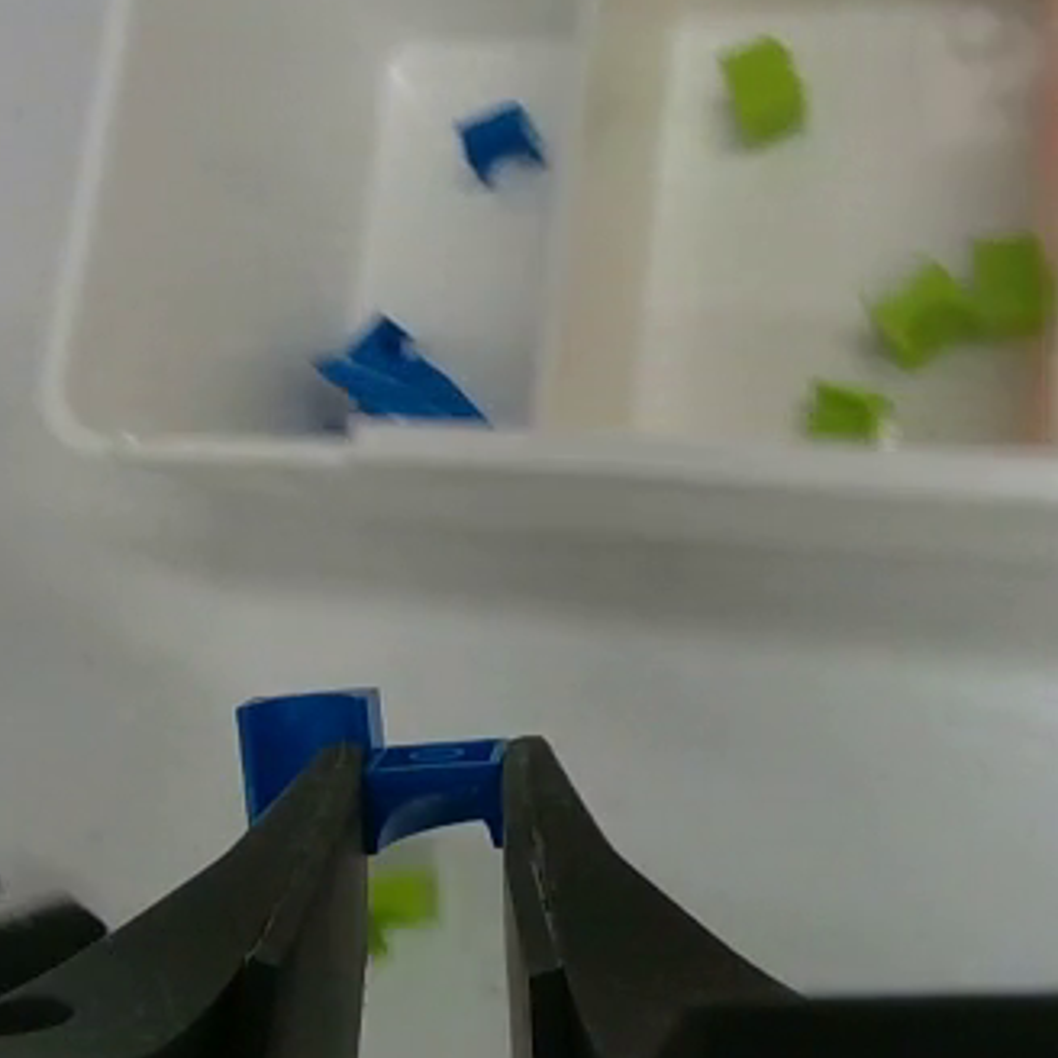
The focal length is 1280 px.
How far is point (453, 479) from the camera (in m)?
0.220
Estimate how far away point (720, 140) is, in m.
0.290
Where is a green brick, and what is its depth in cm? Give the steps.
Position in the image: (769, 101)
Endpoints: (747, 47), (780, 138)
Apparent size = √((780 - 747)² + (138 - 47)²) = 97 px
True size ≈ 2.0 cm
Depth = focal length × true size / apparent size = 1280 × 2.0 / 97 = 26.4 cm
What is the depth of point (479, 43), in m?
0.317
